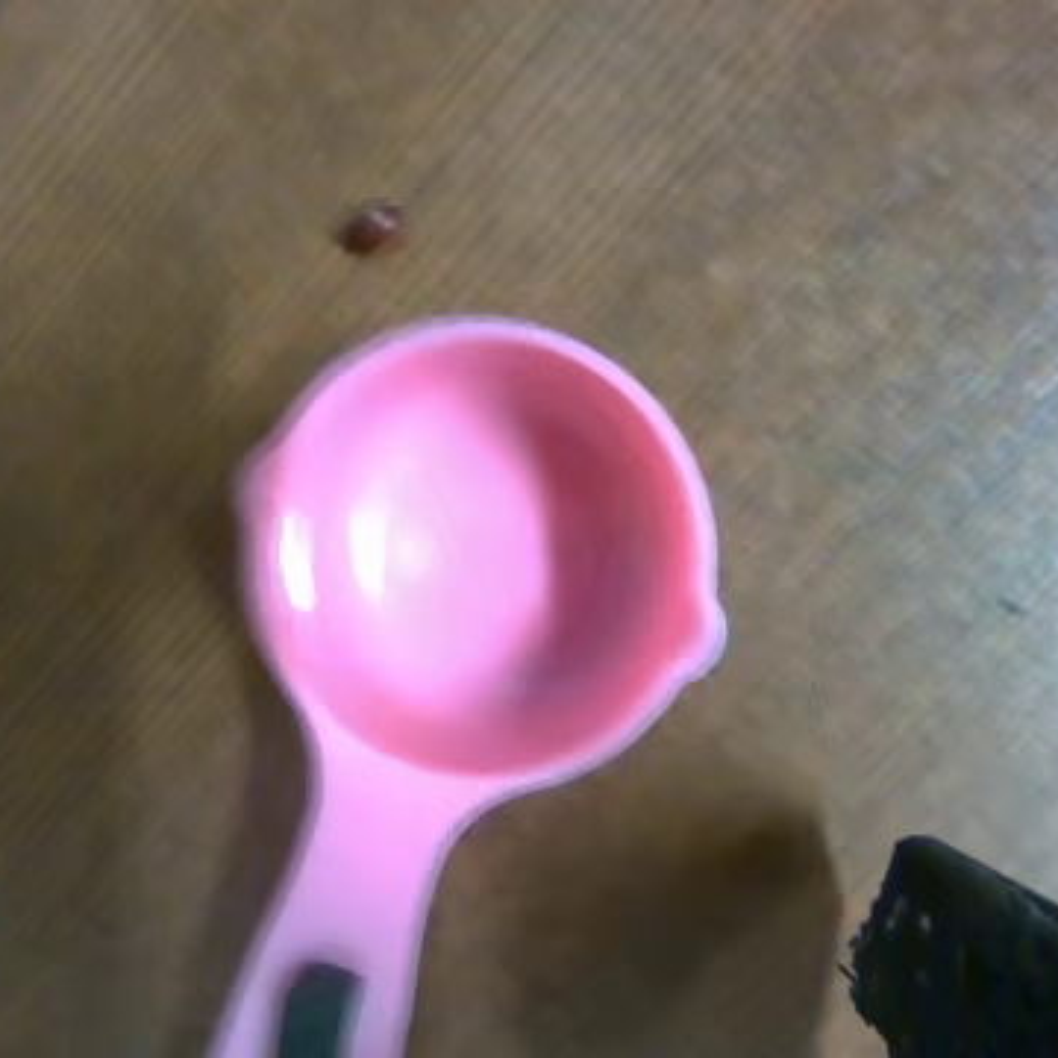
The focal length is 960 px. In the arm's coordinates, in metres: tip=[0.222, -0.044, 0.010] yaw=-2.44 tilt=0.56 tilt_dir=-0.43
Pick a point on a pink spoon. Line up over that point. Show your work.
Pink spoon: pixel (480, 553)
Going straight down, the gripper lands at: (429, 870)
Error right in the image ~ 0.002 m
Error up in the image ~ 0.034 m
Image right, in the arm's axes = (cos(yaw), sin(yaw)) = (cos(-2.44), sin(-2.44)) = (-0.764, -0.645)
Image up, in the arm's axes = (-sin(yaw), cos(yaw)) = (0.645, -0.764)
Move = error right * image right + error up * image up = 0.002 * (-0.764, -0.645) + 0.034 * (0.645, -0.764) = (0.020, -0.027) m
Target = tip + move = (0.222, -0.044) + (0.020, -0.027) = (0.242, -0.071) m
Length of the move = sqrt(0.020**2 + (-0.027)**2) = 0.034 m
Lined up before the move (within 0.02 m)? 0.034 >= 0.02, so no
